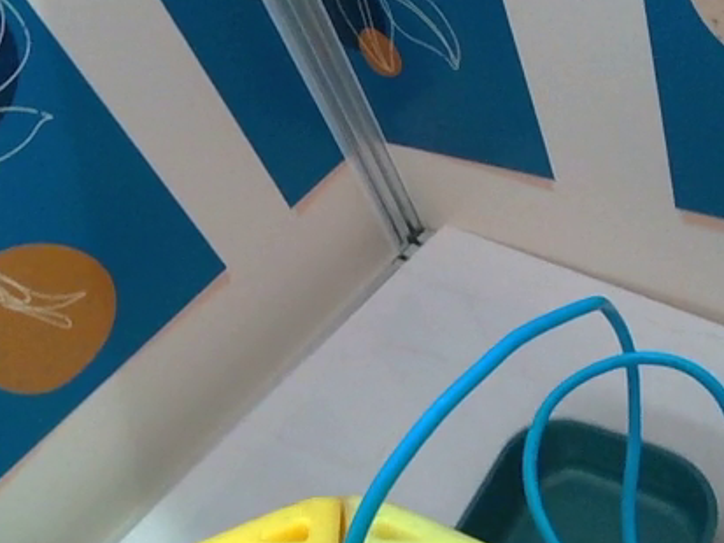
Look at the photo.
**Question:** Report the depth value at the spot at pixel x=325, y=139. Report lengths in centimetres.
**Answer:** 85.0 centimeters

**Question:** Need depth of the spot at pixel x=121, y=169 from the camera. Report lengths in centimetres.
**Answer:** 69.5 centimeters

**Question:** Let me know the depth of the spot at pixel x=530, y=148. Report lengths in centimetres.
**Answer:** 67.8 centimeters

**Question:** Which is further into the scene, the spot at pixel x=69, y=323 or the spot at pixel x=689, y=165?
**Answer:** the spot at pixel x=69, y=323

